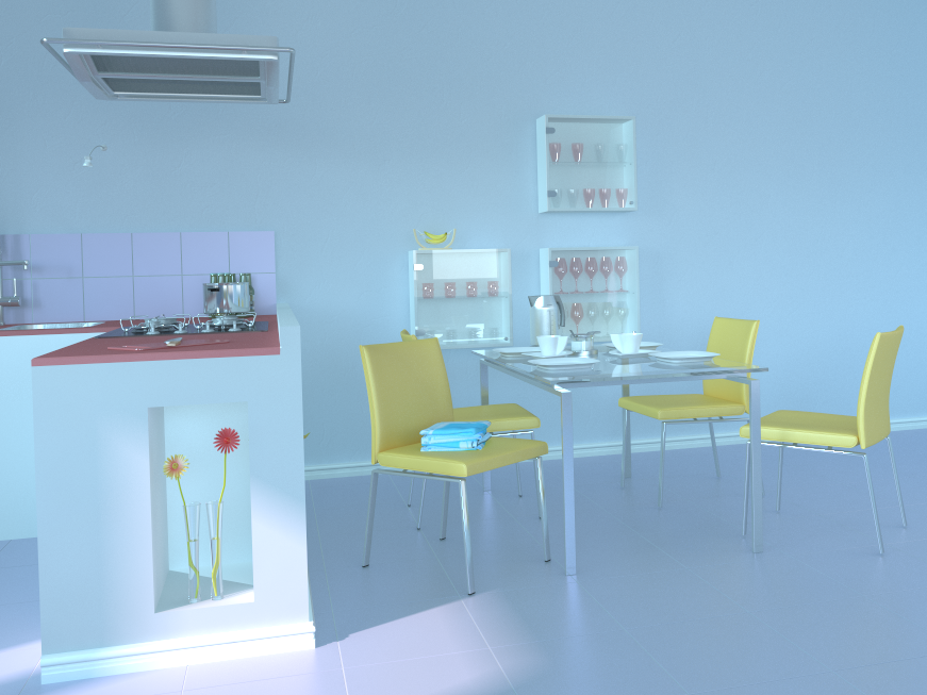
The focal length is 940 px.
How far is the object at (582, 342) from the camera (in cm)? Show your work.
Endpoints: (570, 334), (598, 333)
Actual size ≈ 10.9 cm
Size in pixels = √((598 - 570)² + (334 - 333)²) = 28 px
Depth = focal length · actual size / size in pixels = 940 · 10.9 / 28 = 365.9 cm
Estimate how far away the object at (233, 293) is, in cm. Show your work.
Endpoints: (234, 273), (234, 313)
Actual size ≈ 17.0 cm
Size in pixels = 313 - 273 = 40 px
Depth = focal length · actual size / size in pixels = 940 · 17.0 / 40 = 399.5 cm
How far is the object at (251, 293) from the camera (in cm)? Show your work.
Endpoints: (249, 273), (252, 314)
Actual size ≈ 17.4 cm
Size in pixels = √((252 - 249)² + (314 - 273)²) = 41 px
Depth = focal length · actual size / size in pixels = 940 · 17.4 / 41 = 398.9 cm
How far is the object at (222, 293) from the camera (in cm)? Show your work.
Endpoints: (222, 272), (223, 314)
Actual size ≈ 17.3 cm
Size in pixels = √((223 - 222)² + (314 - 272)²) = 42 px
Depth = focal length · actual size / size in pixels = 940 · 17.3 / 42 = 387.2 cm
